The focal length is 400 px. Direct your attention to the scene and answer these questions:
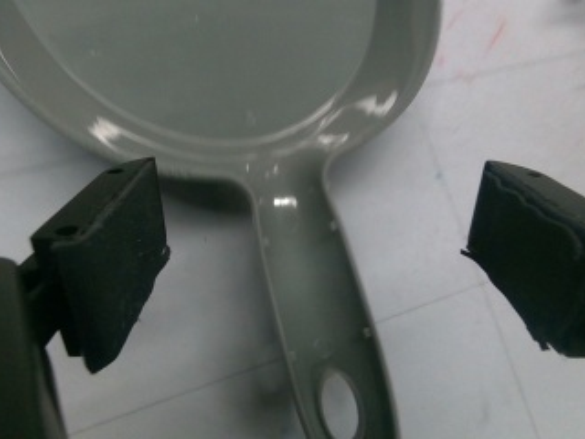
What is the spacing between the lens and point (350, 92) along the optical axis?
0.173 meters

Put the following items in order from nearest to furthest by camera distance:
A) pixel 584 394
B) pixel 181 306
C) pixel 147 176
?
1. pixel 147 176
2. pixel 181 306
3. pixel 584 394

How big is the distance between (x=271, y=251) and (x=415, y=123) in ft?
0.286

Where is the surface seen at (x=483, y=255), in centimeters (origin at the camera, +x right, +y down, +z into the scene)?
(4.6, 0.9, 9.6)

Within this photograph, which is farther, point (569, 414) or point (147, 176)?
point (569, 414)

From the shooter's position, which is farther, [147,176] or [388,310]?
[388,310]

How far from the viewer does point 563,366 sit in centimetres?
16.5

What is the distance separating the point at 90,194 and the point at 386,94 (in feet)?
0.440

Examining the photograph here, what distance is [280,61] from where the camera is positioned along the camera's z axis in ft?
0.558

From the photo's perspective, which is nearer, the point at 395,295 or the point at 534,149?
the point at 395,295

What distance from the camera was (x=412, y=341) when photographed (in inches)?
6.10

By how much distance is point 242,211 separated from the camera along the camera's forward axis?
6.08 inches

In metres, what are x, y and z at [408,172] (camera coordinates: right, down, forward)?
(0.050, -0.020, 0.170)

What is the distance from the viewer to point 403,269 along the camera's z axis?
160 millimetres

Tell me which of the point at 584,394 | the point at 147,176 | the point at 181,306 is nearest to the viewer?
the point at 147,176

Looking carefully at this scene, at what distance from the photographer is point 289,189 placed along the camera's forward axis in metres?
0.157

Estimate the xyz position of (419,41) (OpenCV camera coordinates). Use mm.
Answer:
(58, -82, 181)

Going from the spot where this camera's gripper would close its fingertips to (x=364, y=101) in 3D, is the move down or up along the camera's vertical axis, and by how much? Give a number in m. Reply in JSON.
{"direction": "up", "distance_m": 0.047}

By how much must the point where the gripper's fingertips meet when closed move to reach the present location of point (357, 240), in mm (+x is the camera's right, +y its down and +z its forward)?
(21, 13, 52)

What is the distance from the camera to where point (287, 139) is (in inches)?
6.43

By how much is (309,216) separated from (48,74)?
0.370 feet

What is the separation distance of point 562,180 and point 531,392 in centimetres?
9.6

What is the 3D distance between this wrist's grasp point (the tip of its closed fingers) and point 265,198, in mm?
49

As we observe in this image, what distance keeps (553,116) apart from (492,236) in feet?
0.446

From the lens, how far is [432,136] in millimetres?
176

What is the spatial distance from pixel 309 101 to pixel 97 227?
118 millimetres

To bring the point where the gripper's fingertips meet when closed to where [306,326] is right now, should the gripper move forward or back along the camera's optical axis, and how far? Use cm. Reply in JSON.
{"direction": "forward", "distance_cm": 3.3}
